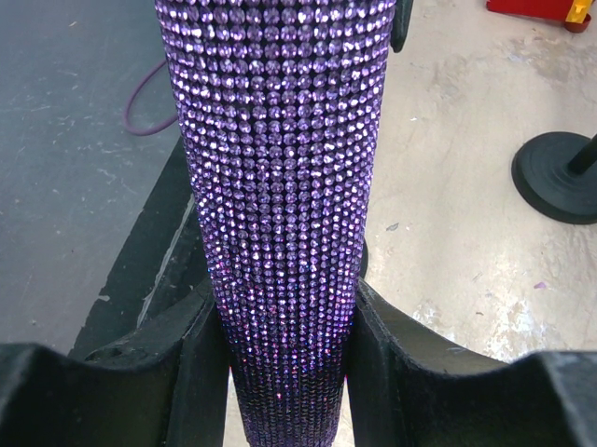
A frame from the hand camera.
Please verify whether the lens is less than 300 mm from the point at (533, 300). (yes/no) no
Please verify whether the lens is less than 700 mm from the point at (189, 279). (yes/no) yes
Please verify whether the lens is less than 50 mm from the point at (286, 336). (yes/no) no
